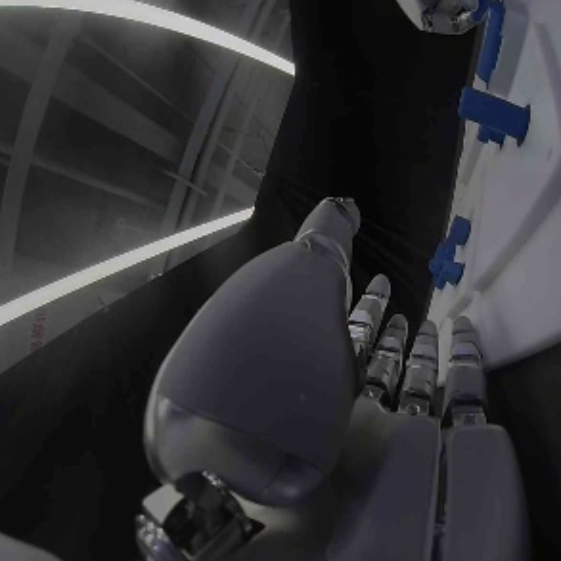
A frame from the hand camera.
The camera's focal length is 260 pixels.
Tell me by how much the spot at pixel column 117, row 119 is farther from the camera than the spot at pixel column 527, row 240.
Estimated 66.6 inches.
